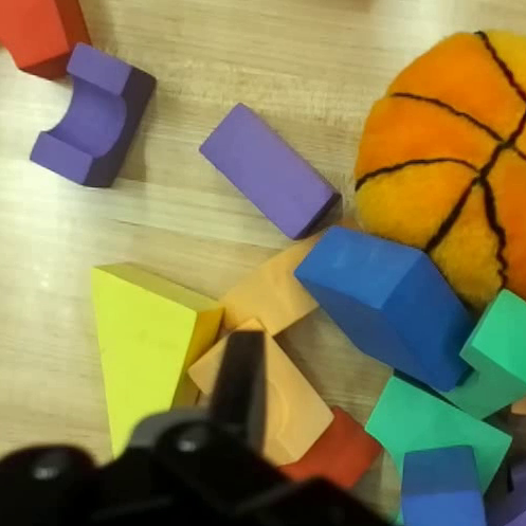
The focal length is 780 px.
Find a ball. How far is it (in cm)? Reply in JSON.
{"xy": [493, 152], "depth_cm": 36.1}
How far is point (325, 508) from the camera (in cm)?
9.1
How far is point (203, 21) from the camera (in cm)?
47.4
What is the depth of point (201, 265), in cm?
48.7
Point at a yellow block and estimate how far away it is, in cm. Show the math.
Location: (160, 319)
Edge pixels: (101, 361), (207, 348)
Apparent span = sqrt((207 - 101)^2 + (361 - 348)^2) = 107 px
Actual span ≈ 6.4 cm
Distance = focal length * actual span / apparent span = 780 * 6.4 / 107 = 46.7 cm
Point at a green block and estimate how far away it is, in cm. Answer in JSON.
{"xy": [414, 422], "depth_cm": 43.7}
